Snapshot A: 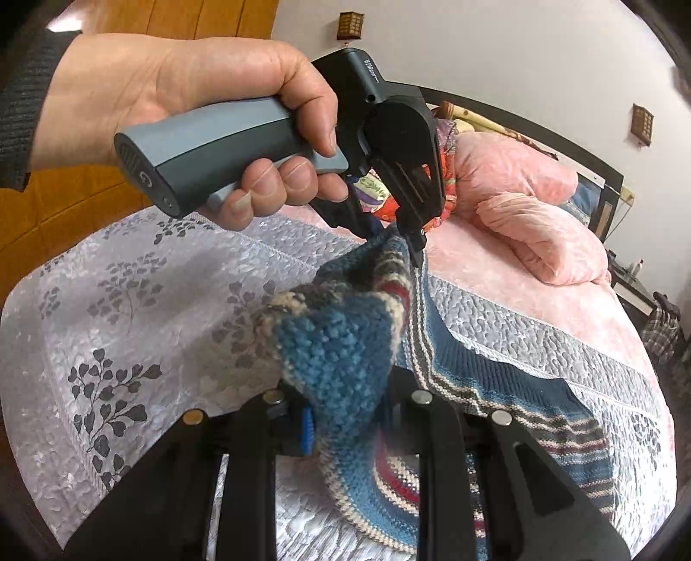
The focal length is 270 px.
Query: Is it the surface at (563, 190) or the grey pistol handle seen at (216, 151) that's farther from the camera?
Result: surface at (563, 190)
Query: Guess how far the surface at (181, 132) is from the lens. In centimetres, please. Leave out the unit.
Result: 7.0
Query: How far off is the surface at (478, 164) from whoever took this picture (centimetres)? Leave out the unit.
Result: 73.8
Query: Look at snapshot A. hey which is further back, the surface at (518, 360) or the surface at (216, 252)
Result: surface at (216, 252)
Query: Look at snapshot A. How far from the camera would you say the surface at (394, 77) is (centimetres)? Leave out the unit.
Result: 132.8
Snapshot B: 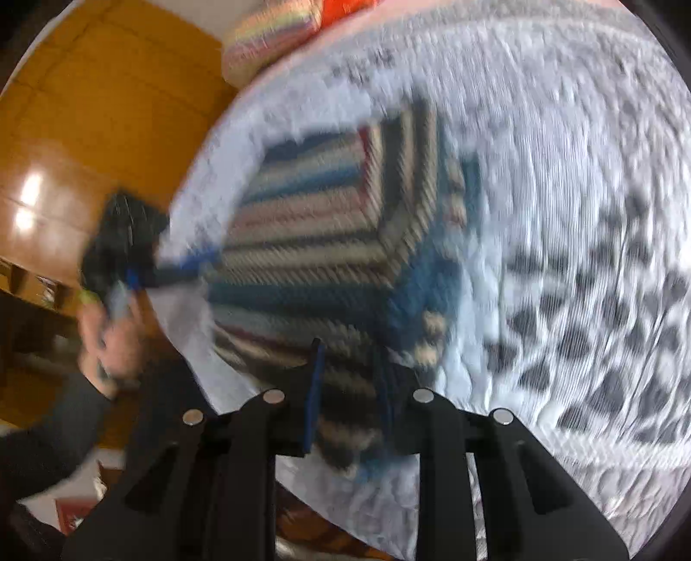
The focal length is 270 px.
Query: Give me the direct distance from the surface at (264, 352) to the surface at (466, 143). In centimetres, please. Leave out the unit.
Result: 27.0
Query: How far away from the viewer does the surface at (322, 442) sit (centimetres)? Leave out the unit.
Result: 19.0
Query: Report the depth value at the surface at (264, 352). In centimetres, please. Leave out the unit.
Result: 25.6
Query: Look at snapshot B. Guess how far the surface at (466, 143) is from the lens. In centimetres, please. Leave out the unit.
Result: 17.8
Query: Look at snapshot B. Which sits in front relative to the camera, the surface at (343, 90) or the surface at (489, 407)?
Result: surface at (489, 407)
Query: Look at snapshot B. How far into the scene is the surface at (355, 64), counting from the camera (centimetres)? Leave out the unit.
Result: 32.9
